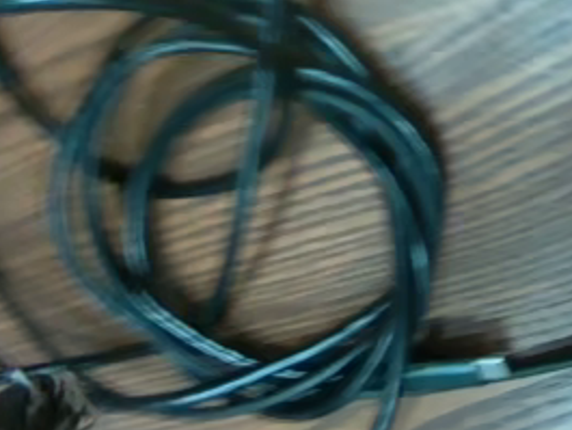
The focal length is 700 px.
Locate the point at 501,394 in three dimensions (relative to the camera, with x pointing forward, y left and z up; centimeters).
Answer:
(18.7, -5.9, -4.9)

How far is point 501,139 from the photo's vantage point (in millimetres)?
166

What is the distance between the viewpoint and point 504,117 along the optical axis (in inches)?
6.46

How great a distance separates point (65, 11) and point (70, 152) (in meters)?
0.042

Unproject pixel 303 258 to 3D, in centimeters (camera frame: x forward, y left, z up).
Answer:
(20.4, -0.6, -1.2)

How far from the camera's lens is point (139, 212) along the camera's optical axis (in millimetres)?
219

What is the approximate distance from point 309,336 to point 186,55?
0.089m

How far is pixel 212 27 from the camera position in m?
0.188

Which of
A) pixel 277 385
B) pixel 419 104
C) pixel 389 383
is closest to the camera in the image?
pixel 419 104

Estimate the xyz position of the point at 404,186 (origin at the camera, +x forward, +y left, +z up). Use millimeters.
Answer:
(176, -30, 7)

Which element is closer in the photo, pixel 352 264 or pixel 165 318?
pixel 352 264

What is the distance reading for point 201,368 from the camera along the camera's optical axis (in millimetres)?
225

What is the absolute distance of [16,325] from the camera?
0.891 feet

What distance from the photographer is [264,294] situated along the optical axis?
215 millimetres

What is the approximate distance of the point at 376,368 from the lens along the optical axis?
19.5cm

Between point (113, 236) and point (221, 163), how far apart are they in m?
0.050

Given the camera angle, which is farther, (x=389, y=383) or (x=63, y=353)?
(x=63, y=353)

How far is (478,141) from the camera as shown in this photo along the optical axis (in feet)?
0.554

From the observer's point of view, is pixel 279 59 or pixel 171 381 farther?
pixel 171 381

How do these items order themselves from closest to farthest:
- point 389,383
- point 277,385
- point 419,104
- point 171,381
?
point 419,104 < point 389,383 < point 277,385 < point 171,381

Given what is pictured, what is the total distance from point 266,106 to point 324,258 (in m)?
0.046

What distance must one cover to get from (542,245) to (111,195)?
13.4cm

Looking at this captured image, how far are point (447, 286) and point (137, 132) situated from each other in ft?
0.340
